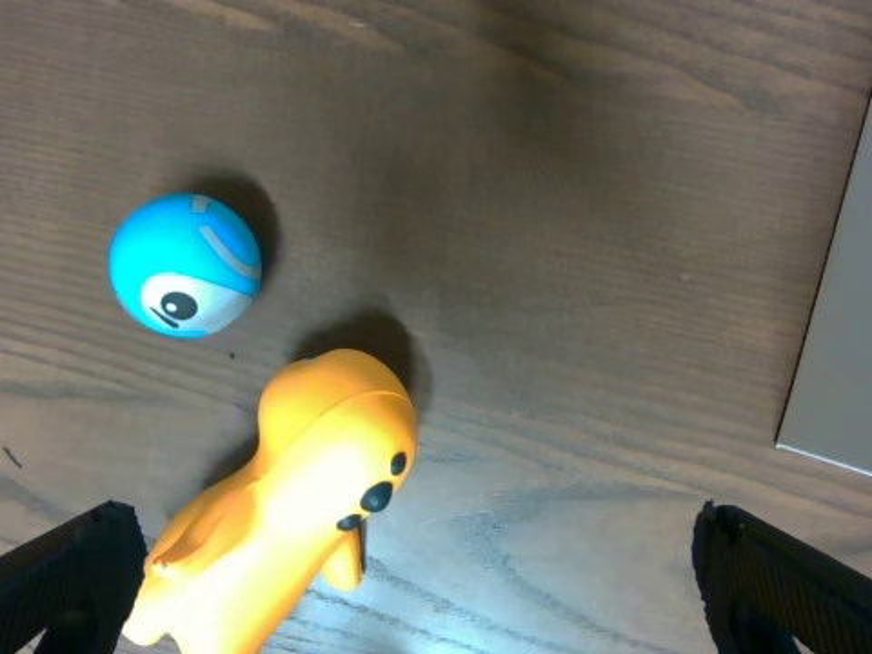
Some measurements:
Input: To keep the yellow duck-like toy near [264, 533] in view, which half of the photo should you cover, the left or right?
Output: right
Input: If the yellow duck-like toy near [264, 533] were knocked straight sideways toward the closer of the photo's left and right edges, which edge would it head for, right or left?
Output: left
